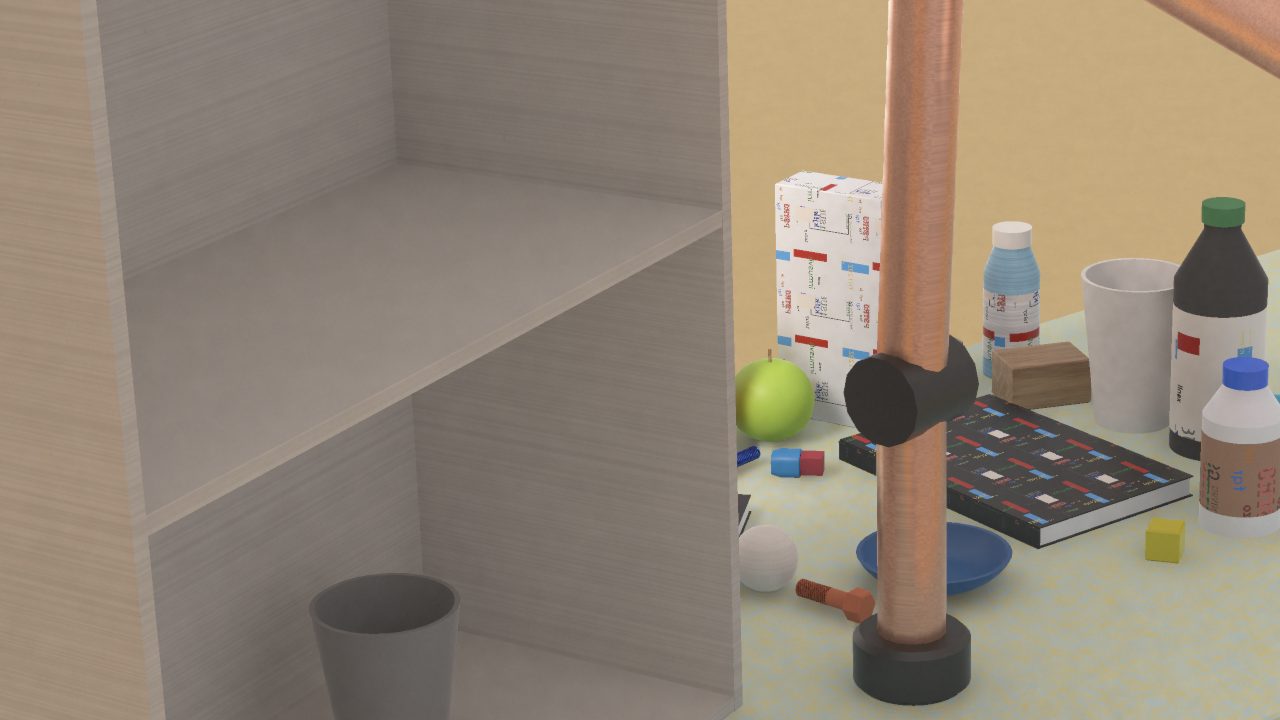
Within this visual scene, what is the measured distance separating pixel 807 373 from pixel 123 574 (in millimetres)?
997

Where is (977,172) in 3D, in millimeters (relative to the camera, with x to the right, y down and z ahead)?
(687, -382, 6049)

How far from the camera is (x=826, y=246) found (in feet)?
7.095

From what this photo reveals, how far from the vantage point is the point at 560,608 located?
5.955 ft

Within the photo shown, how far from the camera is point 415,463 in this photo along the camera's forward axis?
6.037 ft

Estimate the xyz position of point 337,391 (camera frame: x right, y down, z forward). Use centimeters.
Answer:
(-14.3, 1.5, 140.8)

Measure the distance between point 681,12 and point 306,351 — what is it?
317 millimetres

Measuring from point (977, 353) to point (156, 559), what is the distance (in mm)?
890

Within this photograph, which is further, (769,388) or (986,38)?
(986,38)

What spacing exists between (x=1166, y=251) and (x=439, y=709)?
13.158ft

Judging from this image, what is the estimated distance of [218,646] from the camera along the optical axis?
1697 mm

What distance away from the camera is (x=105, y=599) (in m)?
1.286

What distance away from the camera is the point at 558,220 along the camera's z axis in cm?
165.5

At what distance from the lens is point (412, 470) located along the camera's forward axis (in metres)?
1.838

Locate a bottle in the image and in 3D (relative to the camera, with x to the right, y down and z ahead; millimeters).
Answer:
(1241, 454), at (397, 62, 1964)

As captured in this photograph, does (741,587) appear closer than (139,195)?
No

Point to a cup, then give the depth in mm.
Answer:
[1130,342], 2138 mm

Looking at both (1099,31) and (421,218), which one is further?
(1099,31)

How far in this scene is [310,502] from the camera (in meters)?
1.752
